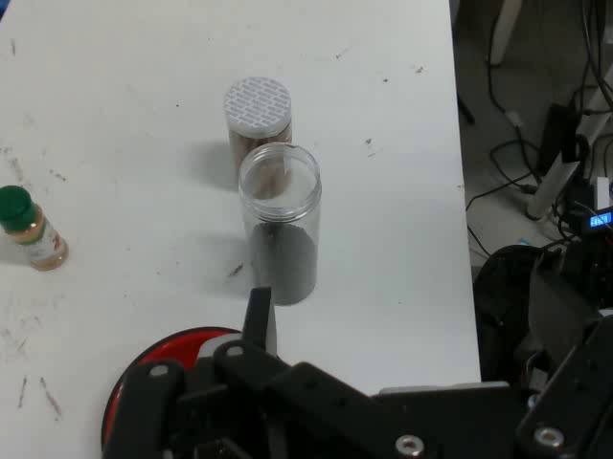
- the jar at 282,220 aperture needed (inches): 2
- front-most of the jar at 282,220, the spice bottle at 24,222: jar
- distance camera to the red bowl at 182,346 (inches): 19
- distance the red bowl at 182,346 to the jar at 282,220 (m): 0.15
